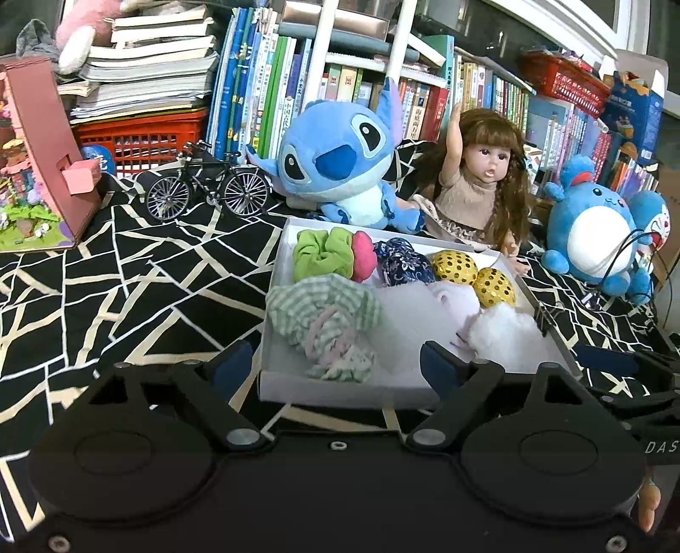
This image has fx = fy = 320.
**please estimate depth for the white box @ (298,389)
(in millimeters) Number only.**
198

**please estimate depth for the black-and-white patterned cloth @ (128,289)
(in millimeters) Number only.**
259

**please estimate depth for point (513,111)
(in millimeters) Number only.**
510

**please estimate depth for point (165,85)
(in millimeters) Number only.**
314

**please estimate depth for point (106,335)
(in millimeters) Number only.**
210

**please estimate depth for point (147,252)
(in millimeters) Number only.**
313

